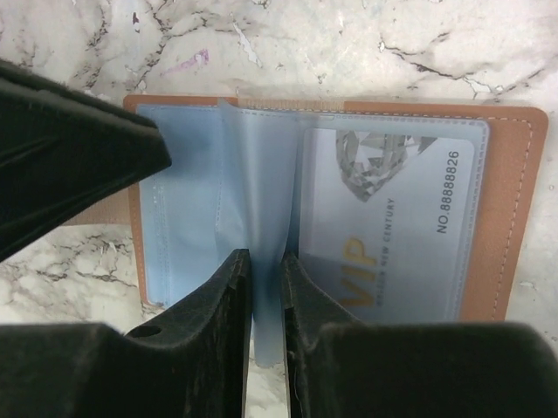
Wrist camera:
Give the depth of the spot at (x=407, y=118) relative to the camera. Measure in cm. 12
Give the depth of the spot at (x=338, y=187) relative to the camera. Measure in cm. 13
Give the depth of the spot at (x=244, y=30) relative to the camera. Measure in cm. 14
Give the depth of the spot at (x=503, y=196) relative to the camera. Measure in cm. 11
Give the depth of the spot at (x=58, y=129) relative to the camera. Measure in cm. 11
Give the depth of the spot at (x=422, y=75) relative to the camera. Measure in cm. 12
